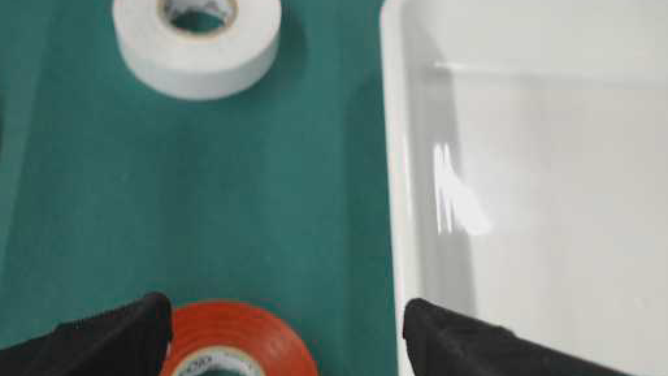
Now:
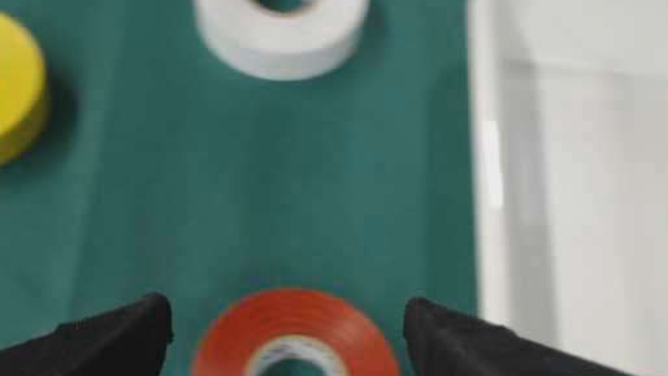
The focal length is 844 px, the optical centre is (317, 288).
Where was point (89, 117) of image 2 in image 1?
[9, 145]
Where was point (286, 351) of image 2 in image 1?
[208, 363]
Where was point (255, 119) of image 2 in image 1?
[174, 138]
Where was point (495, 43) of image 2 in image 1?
[402, 52]
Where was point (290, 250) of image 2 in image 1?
[212, 265]
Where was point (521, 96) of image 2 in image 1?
[436, 104]
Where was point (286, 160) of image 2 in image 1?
[206, 177]
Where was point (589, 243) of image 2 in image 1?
[507, 243]
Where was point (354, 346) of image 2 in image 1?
[275, 355]
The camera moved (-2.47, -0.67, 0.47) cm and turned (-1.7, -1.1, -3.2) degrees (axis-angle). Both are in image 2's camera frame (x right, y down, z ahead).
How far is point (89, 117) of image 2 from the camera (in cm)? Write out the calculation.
Match in image 1: (9, 145)
Lens distortion: small
Corrected for the turn = (9, 145) rotated by (1.7, 1.1, 3.2) degrees = (35, 104)
Parallax in x = 35 - 89 = -54 px
Pixels from centre = 35 - 317 = -282 px
Depth = (focal length * move right - pixels from centre * move ahead) / parallax = (844 * (-2.47) - (-282) * 0.47) / (-54) = (-2084.68 - (-132.54)) / (-54) = -1952.14 / (-54) = 36.2 cm
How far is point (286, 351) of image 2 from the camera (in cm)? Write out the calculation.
Match in image 1: (208, 363)
Lens distortion: small
Corrected for the turn = (208, 363) rotated by (1.7, 1.1, 3.2) degrees = (221, 332)
Parallax in x = 221 - 286 = -65 px
Pixels from centre = 221 - 317 = -96 px
Depth = (focal length * move right - pixels from centre * move ahead) / parallax = (844 * (-2.47) - (-96) * 0.47) / (-65) = (-2084.68 - (-45.12)) / (-65) = -2039.56 / (-65) = 31.4 cm
